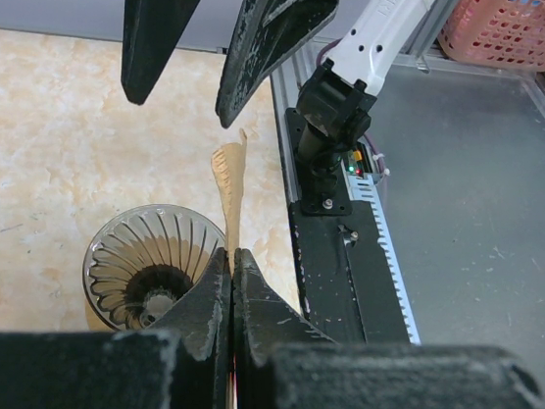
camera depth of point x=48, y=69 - 615 millimetres.
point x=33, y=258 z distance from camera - 442 millimetres.
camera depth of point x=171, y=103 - 633 millimetres.
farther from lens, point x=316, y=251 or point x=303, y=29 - Point x=316, y=251.
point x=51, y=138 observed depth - 542 millimetres.
